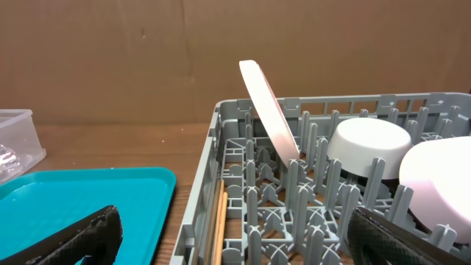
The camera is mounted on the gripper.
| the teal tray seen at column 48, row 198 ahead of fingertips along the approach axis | 0.23m |
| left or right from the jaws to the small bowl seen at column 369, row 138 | right |
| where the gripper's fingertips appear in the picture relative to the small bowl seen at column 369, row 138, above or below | below |
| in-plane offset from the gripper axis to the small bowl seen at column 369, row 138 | right by 0.19m, down by 0.08m |
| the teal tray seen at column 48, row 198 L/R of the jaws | left |
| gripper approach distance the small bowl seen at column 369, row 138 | 0.23m |
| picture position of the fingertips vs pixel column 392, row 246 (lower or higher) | higher |
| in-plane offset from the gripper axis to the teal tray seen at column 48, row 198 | left by 0.31m, down by 0.19m |
